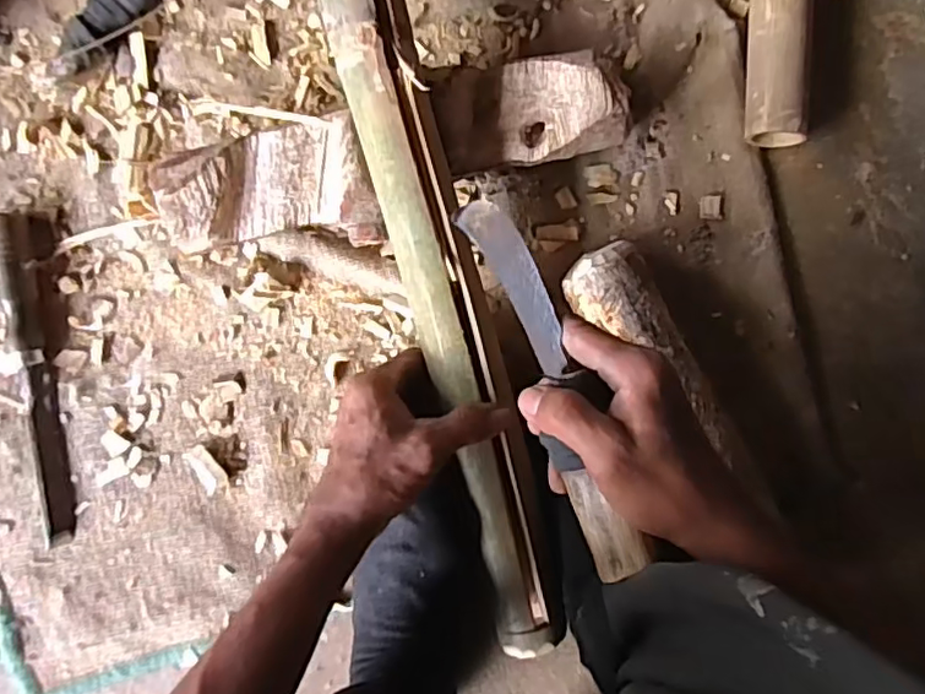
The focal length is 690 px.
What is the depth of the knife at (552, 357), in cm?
39.5
